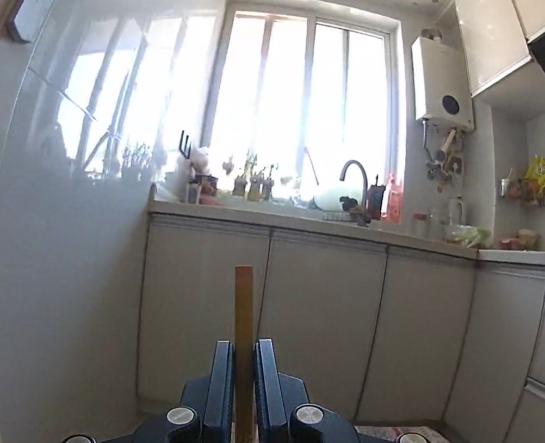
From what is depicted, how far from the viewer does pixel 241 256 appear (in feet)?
3.52

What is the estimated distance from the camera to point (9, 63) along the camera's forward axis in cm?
19.9

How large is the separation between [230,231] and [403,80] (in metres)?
1.46

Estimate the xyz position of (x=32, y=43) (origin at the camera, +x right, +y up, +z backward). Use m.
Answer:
(-0.220, 0.181, -0.226)

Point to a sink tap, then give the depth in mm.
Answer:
(364, 189), 1542 mm

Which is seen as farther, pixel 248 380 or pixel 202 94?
pixel 202 94

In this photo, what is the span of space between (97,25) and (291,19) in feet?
5.89

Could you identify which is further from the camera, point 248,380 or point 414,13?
point 414,13

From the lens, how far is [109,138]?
674 mm

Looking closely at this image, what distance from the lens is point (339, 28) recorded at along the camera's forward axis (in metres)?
1.95

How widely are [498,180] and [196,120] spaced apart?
5.072ft

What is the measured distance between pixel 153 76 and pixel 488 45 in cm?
162.6

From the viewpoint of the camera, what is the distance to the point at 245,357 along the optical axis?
0.377ft

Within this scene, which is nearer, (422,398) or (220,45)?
(422,398)

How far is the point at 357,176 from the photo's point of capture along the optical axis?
1.52 m

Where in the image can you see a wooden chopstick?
(243,312)

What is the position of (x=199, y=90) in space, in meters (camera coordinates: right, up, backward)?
(-0.346, 0.660, -1.556)

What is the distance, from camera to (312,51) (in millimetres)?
1897

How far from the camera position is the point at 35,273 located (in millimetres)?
440
